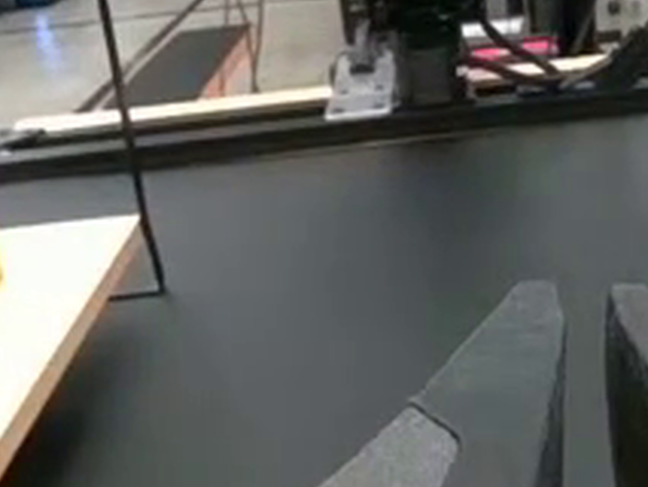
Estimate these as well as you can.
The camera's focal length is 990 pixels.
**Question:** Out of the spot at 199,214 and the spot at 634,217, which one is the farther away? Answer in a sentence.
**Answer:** When the spot at 199,214 and the spot at 634,217 are compared by camera distance, the farther is the spot at 199,214.

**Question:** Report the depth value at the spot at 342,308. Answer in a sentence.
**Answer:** The distance between the lens and the spot at 342,308 is 52.0 cm.

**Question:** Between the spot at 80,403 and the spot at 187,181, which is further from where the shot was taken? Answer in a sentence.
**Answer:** Comparing the spot at 80,403 and the spot at 187,181, the more distant object is the spot at 187,181.

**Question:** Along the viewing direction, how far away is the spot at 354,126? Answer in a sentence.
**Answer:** The z-distance from the camera to the spot at 354,126 is 75.1 cm.

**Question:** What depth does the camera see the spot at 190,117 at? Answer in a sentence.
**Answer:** Measured from the camera, the spot at 190,117 is 83.3 cm away.

